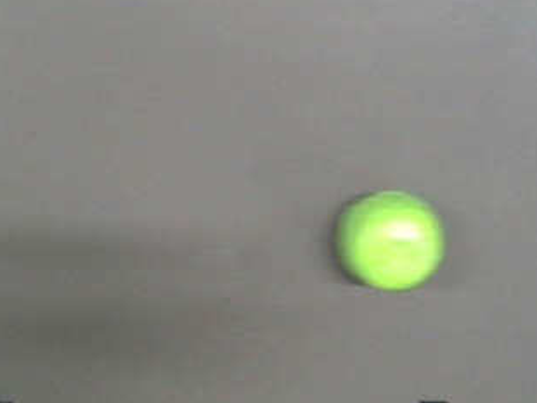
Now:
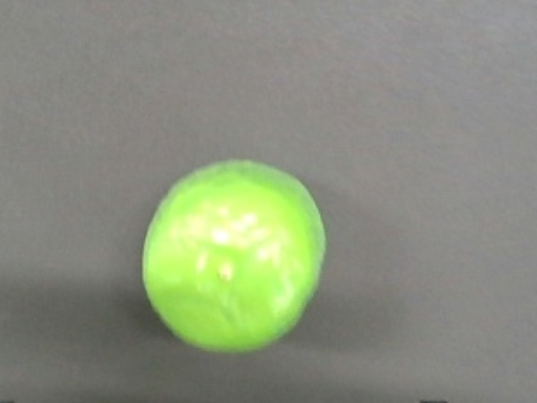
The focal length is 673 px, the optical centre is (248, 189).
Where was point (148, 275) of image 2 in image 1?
[354, 254]
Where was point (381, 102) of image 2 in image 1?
[459, 155]
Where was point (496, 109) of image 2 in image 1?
[520, 159]
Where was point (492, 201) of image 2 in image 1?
[517, 208]
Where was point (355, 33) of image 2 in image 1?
[447, 117]
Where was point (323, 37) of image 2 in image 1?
[429, 119]
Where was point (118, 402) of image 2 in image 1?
[309, 319]
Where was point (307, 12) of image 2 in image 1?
[421, 106]
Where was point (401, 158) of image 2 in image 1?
[469, 185]
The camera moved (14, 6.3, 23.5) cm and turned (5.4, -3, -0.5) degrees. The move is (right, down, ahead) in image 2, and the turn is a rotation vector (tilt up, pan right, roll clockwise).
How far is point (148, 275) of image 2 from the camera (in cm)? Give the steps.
In image 1: (354, 254)
Lens distortion: small
Without the rotation = (354, 254) rotated by (-5.4, 3, 0.5) degrees = (391, 321)
Shift in x = 391 - 148 = 243 px
Pixels from centre = 391 - 248 = 143 px
Depth = (focal length * move right - pixels from centre * move ahead) / shift = (673 * 14 - 143 * 23.5) / 243 = (9422 - 3360.5) / 243 = 6061.5 / 243 = 24.9 cm
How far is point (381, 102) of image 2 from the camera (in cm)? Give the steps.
In image 1: (459, 155)
Lens distortion: small
Without the rotation = (459, 155) rotated by (-5.4, 3, 0.5) degrees = (498, 220)
Shift in y = 220 - 102 = 118 px
Pixels from centre = 220 - 189 = 31 px
Depth = (focal length * move down - pixels from centre * move ahead) / shift = (673 * 6.3 - 31 * 23.5) / 118 = (4239.9 - 728.5) / 118 = 3511.4 / 118 = 29.8 cm
